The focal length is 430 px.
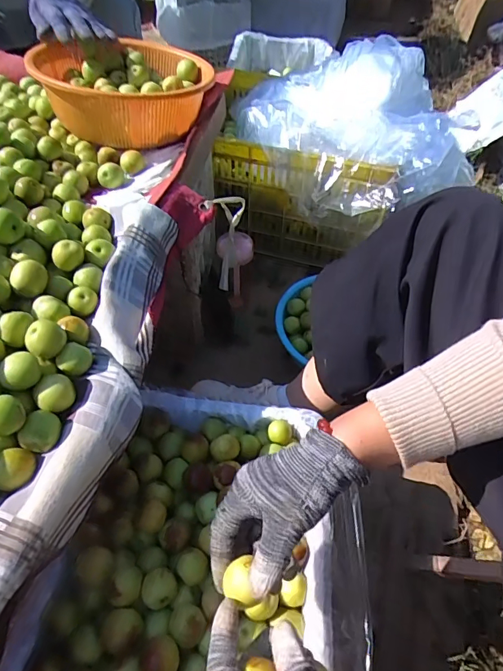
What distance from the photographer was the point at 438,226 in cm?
41.6

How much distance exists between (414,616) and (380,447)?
0.447 m

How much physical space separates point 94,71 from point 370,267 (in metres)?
0.563

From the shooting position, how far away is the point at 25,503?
325 millimetres

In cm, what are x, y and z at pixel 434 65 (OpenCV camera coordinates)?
(77.3, -114.0, 182.8)

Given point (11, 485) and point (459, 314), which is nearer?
point (11, 485)

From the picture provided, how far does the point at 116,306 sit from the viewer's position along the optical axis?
45.9 cm

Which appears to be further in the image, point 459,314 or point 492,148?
point 492,148

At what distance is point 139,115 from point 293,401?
1.566ft

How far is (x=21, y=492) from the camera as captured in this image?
33.5 centimetres

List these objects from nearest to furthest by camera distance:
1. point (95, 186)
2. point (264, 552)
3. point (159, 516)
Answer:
1. point (264, 552)
2. point (159, 516)
3. point (95, 186)

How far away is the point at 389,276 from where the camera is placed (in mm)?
469

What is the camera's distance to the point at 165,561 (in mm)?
447

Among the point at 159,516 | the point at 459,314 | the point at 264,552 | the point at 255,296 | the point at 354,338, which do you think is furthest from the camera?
the point at 255,296

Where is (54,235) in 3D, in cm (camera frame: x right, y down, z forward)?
(-22.2, -11.2, 48.9)

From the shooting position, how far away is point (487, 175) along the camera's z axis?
1372mm

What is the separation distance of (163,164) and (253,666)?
0.601 metres

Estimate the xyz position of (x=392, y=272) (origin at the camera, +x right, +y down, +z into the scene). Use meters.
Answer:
(0.150, -0.068, 0.461)

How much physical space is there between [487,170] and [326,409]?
3.710 ft

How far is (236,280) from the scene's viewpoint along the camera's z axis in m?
0.921

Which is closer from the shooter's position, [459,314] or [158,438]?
[459,314]

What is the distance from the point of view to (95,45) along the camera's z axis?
0.745 meters

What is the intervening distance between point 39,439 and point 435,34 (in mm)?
2676
